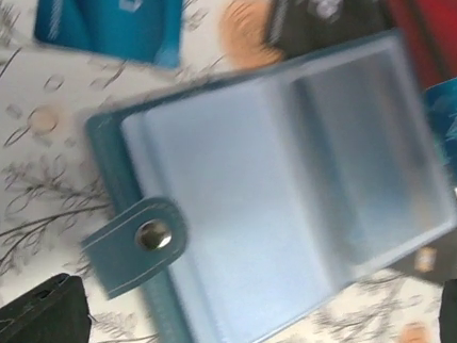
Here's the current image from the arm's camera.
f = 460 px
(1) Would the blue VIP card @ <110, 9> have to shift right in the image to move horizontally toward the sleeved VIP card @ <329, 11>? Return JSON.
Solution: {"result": "yes"}
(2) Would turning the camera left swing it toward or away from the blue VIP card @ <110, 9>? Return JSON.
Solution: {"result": "toward"}
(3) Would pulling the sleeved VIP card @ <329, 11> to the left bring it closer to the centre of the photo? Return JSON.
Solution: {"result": "yes"}
